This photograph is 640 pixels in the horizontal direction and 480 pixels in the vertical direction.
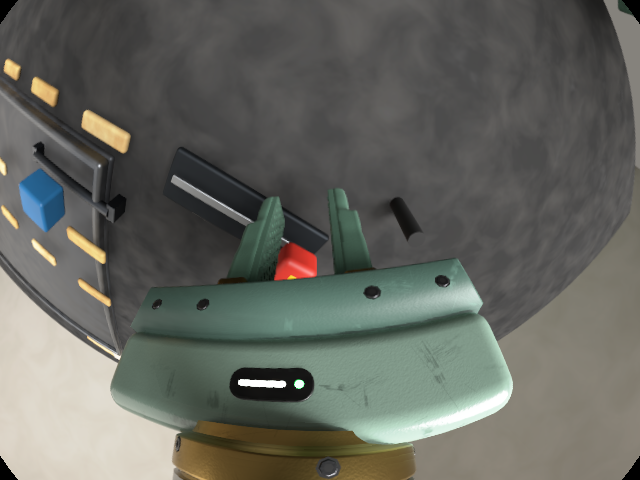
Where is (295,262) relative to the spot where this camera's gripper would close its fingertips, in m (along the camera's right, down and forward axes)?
(-0.007, 0.038, 0.005)

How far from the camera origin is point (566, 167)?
151 millimetres

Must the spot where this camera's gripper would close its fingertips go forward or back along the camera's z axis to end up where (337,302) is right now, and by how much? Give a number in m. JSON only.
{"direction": "back", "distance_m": 0.092}

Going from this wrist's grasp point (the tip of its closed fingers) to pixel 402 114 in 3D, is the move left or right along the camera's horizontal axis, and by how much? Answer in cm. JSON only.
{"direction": "right", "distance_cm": 6.9}

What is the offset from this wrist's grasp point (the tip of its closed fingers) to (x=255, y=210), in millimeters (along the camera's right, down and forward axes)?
(-43, -1, 32)

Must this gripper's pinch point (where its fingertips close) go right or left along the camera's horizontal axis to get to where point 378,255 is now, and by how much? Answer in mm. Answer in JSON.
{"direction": "right", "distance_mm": 68}

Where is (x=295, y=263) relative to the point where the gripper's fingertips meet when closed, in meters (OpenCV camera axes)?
(-0.007, 0.038, 0.005)

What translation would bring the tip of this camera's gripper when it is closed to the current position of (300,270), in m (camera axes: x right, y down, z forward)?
(-0.004, 0.043, 0.007)

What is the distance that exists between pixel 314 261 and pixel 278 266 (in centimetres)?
2.8

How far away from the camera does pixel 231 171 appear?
169 millimetres

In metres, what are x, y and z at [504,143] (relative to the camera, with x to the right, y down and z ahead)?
(0.164, -0.086, 0.148)

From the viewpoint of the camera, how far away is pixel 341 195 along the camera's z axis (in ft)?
0.438

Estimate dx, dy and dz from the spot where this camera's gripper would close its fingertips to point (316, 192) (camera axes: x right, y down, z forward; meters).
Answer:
(0.007, -0.015, 0.032)

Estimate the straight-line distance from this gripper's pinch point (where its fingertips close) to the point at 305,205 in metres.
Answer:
0.040

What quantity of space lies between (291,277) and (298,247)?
2.3 centimetres

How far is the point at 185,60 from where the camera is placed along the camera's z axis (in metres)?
0.111

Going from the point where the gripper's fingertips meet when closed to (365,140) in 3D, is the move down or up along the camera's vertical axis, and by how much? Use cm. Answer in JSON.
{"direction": "up", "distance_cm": 5.0}

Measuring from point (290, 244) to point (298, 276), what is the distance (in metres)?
0.024

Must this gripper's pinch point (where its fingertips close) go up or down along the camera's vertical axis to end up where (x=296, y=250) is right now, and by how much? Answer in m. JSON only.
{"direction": "down", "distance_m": 0.030}

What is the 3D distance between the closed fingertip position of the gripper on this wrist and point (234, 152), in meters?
0.071
